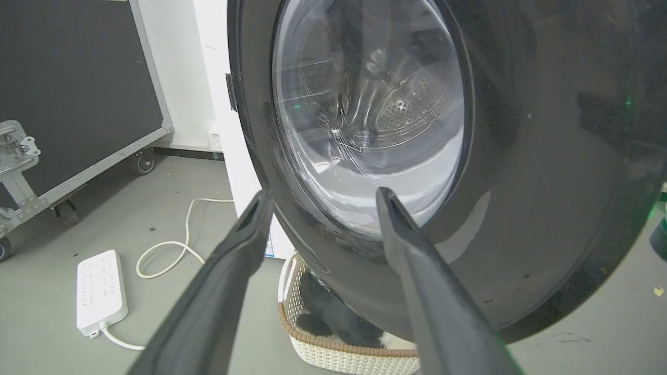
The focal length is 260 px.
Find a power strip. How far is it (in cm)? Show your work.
Location: (100, 287)
Edges: (76, 297), (124, 289)
Size in pixels = √((124 - 76)² + (297 - 289)²) = 49 px
Real size ≈ 11.2 cm
Distance from the camera = focal length · real size / size in pixels = 260 · 11.2 / 49 = 59.4 cm
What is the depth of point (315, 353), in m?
0.423
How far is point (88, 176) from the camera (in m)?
0.816
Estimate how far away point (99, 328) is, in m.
0.535
